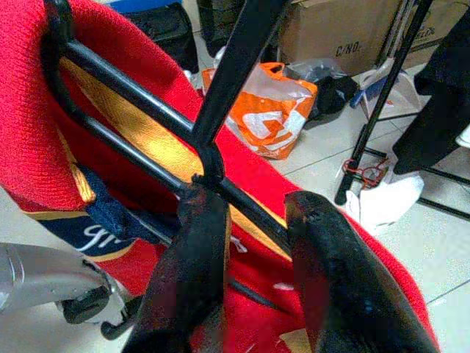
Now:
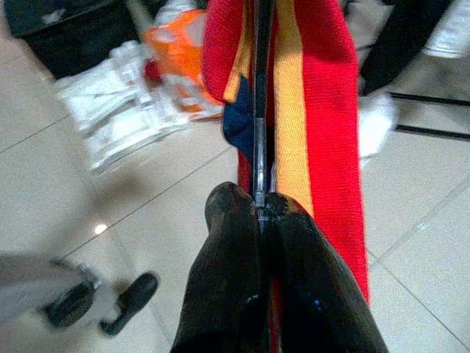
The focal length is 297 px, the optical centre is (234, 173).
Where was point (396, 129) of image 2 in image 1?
[417, 200]
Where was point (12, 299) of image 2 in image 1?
[42, 291]
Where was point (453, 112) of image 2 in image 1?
out of view
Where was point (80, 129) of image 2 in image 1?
hidden
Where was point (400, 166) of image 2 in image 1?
[415, 239]
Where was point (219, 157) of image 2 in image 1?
hidden
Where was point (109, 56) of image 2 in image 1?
hidden
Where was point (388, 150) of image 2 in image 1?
[406, 221]
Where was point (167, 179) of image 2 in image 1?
hidden
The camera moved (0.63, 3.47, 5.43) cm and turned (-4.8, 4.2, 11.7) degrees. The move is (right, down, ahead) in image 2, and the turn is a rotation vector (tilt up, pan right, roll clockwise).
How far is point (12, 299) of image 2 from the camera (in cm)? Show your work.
In image 1: (42, 291)
Lens distortion: small
With the camera's turn undone = (42, 291) rotated by (4.8, -4.2, -11.7) degrees = (44, 307)
Parallax in x = 44 - 12 = 32 px
Pixels from centre = 44 - 234 = -190 px
Depth = (focal length * move right - pixels from centre * move ahead) / parallax = (297 * 0.63 - (-190) * 5.43) / 32 = (187.11 - (-1031.7)) / 32 = 1218.81 / 32 = 38.1 cm
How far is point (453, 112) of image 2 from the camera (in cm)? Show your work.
In image 1: out of view, so can't triangulate
Depth by eye ~ 91.4 cm
